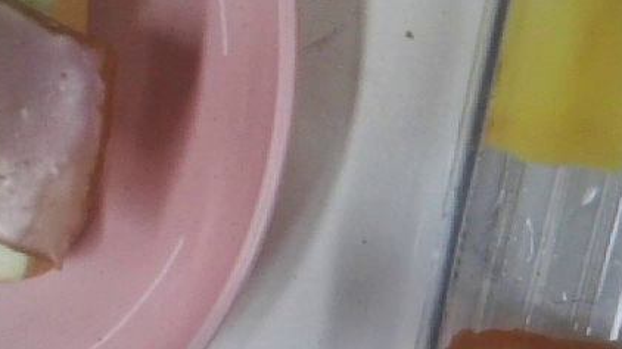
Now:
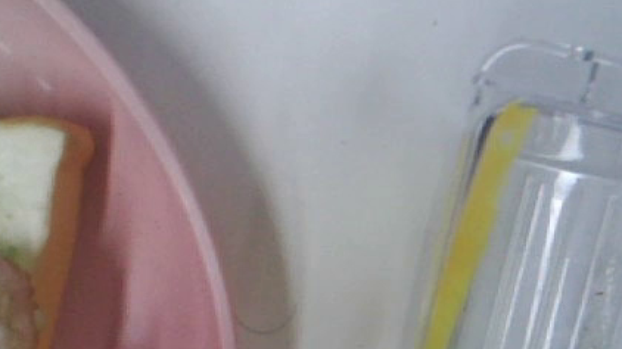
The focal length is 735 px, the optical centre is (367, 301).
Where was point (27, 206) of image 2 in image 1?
out of view
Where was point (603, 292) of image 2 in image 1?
out of view
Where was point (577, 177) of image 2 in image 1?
out of view
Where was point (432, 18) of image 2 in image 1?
out of view
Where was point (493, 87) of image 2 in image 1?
out of view
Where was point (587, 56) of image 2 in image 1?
out of view
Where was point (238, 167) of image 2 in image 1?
out of view
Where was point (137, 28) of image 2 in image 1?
out of view
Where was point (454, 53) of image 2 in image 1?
out of view
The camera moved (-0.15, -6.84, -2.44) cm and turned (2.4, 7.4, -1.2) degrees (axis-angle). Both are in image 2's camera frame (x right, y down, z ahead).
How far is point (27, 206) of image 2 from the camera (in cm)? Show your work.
In image 1: out of view, so can't triangulate
Depth ≈ 15.4 cm
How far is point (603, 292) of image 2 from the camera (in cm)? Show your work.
In image 1: out of view, so can't triangulate
Depth ≈ 19.3 cm
